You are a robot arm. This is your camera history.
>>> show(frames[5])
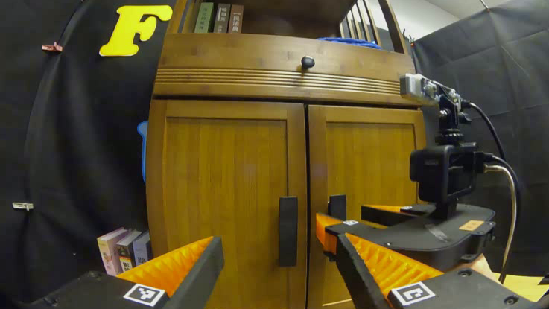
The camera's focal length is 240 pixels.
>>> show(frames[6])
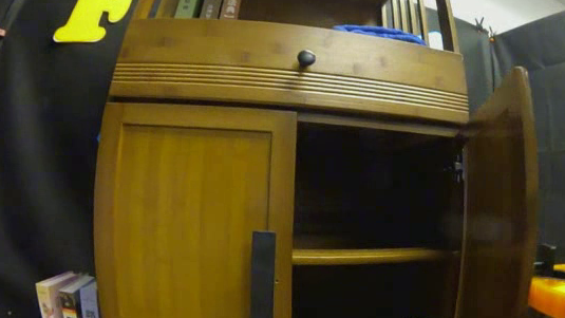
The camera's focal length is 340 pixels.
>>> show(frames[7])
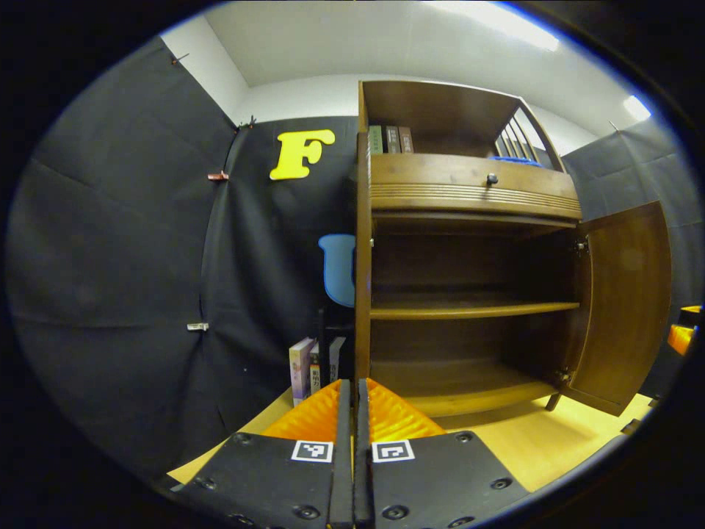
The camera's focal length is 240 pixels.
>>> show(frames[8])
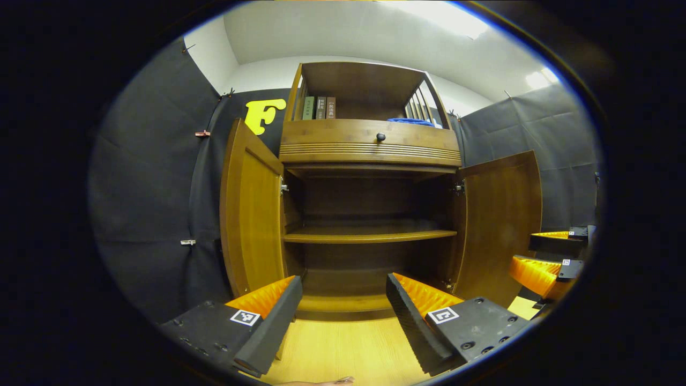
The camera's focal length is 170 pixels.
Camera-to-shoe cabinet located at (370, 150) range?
Somewhere near 0.482m.
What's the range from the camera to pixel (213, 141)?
Approximately 0.832m.
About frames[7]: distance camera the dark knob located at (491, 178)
0.434m, roughly.
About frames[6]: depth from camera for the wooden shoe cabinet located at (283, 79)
Its depth is about 0.505m.
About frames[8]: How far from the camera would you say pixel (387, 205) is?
Somewhere near 0.878m.
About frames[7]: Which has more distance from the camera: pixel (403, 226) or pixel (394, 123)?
I'd go with pixel (394, 123).
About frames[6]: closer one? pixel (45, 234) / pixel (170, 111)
The closer one is pixel (170, 111).
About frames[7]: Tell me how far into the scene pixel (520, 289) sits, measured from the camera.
Its depth is about 0.748m.
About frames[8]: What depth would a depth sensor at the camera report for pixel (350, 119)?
That's 0.496m.
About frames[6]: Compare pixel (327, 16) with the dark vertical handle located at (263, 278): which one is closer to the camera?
The dark vertical handle located at (263, 278), by the look of it.
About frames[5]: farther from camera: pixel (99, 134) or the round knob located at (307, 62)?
Pixel (99, 134) sits farther back.
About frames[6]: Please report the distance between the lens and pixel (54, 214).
Depth: 0.833m.
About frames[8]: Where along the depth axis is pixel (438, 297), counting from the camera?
I'd say 0.081m.
